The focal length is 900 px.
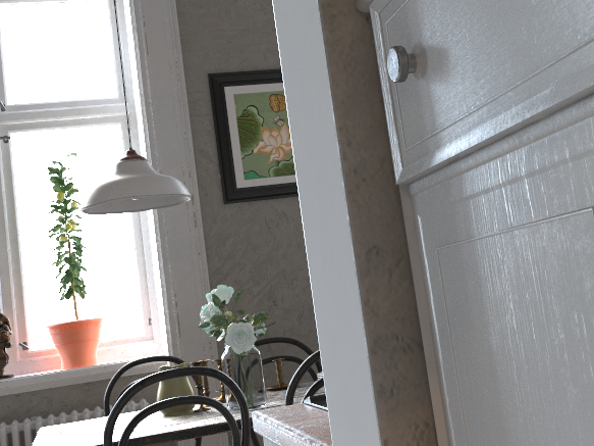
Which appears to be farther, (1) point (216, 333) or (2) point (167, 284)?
(2) point (167, 284)

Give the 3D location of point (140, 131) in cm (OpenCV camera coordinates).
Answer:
(-75, -44, 434)

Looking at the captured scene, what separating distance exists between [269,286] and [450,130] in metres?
3.57

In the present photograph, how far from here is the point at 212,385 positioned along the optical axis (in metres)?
4.04

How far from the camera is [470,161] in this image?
2.01 ft

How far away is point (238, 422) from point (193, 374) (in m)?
0.35

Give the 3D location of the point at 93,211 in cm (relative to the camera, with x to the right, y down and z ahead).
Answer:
(-72, -4, 324)

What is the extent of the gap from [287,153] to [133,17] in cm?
95

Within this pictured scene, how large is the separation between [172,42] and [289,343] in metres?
1.48

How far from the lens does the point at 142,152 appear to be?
14.3 feet

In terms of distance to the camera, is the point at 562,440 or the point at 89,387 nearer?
the point at 562,440

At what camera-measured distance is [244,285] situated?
13.6 ft

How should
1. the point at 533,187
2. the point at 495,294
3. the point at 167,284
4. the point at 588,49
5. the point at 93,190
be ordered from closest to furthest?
the point at 588,49 → the point at 533,187 → the point at 495,294 → the point at 93,190 → the point at 167,284

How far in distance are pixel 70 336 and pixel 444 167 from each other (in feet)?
12.0

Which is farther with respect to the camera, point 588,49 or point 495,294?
point 495,294

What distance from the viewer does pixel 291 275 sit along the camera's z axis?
420 cm

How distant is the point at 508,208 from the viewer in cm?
57

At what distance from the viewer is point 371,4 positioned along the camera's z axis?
0.75 m

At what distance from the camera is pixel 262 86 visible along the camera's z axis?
427 cm

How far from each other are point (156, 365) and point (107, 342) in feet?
1.08

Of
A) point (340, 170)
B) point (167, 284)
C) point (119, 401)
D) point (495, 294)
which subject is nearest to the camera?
point (495, 294)

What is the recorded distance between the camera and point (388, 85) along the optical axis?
0.74 metres

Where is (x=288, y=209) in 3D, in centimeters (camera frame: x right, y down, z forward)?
(-4, -6, 423)
